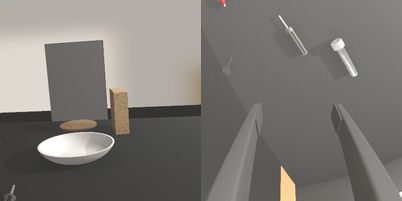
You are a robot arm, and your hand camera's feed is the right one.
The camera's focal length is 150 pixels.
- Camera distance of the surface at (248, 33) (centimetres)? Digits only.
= 33.1
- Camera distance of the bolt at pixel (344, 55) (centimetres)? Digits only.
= 36.3
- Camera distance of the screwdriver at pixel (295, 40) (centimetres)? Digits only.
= 33.7
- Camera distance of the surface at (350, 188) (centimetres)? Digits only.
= 71.0
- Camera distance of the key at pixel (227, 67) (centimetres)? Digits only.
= 37.0
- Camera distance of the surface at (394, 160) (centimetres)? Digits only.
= 74.8
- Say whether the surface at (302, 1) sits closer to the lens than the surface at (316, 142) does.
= yes
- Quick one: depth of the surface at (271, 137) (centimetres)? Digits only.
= 53.6
